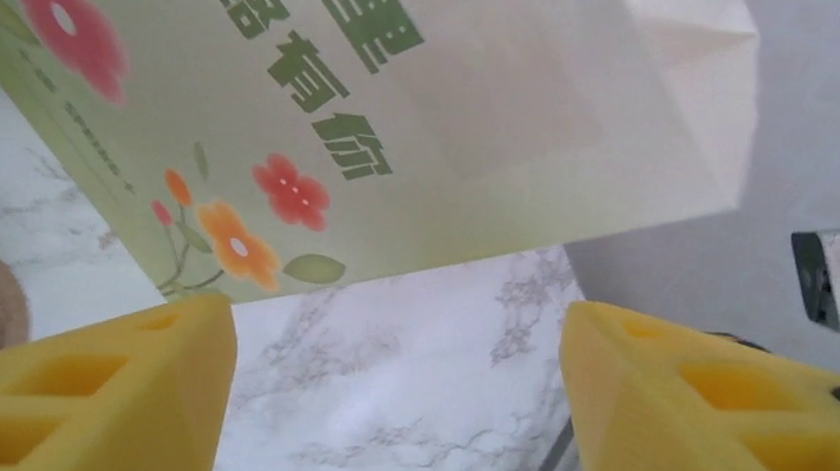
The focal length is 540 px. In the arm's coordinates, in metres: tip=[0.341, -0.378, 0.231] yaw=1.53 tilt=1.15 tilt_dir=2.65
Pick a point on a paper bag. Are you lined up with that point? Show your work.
Paper bag: pixel (338, 54)
Going straight down, the gripper lands at: (53, 373)
Gap right in the image ≈ -0.006 m (measured in the arm's xy plane; from this camera angle, the point appears right of the landing spot)
Gap up in the image ≈ 0.063 m
Image right, in the arm's axes = (cos(yaw), sin(yaw)) = (cos(1.53), sin(1.53)) = (0.041, 0.999)
Image up, in the arm's axes = (-sin(yaw), cos(yaw)) = (-0.999, 0.041)
Move = gap right × image right + gap up × image up = -0.006 × (0.041, 0.999) + 0.063 × (-0.999, 0.041) = (-0.063, -0.003) m
New position = tip + move = (0.341, -0.378) + (-0.063, -0.003) = (0.278, -0.381) m
Length of the move = √((-0.063)² + (-0.003)²) = 0.063 m
Lined up (within 0.02 m)? 0.063 ≥ 0.02, so no
